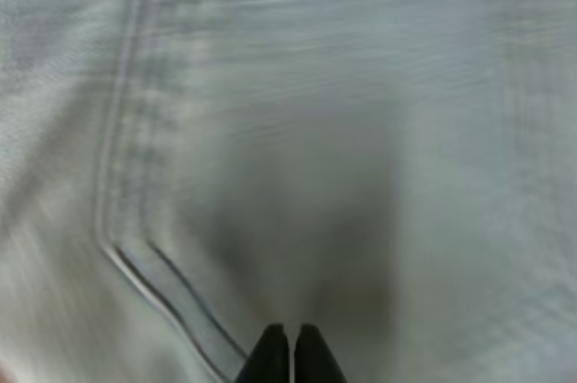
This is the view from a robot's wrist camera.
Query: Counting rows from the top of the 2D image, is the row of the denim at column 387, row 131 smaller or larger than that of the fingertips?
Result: smaller
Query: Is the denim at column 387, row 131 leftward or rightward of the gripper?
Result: right
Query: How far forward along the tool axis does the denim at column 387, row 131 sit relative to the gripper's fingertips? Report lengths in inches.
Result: 5.0
